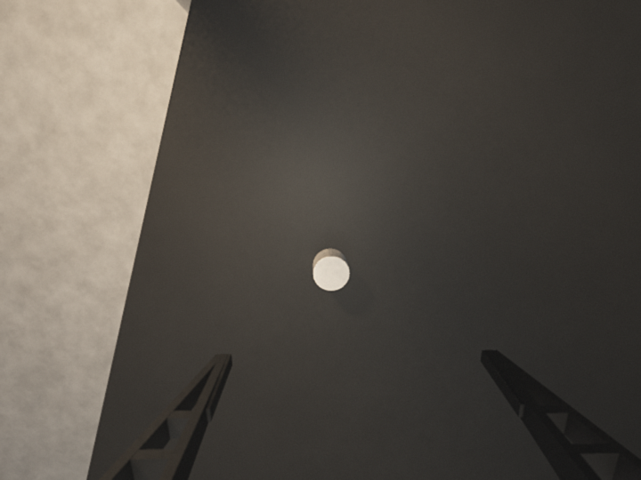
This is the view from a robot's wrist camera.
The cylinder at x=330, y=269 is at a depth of 11.5 inches.
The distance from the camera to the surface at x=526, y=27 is 10.7 inches.
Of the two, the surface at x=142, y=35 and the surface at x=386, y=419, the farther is the surface at x=142, y=35.
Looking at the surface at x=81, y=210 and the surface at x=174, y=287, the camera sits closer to the surface at x=174, y=287.
